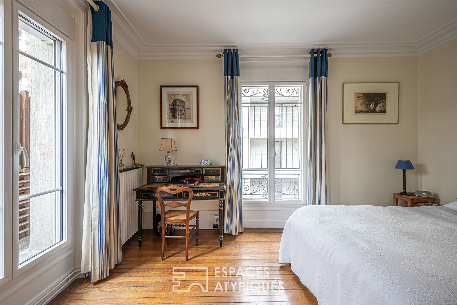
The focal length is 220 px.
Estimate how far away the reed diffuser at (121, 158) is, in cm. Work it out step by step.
Endpoints: (123, 148), (123, 166)
Real size ≈ 25.5 cm
Size in the image = 166 - 148 = 18 px
Distance = focal length × real size / size in the image = 220 × 25.5 / 18 = 311.7 cm
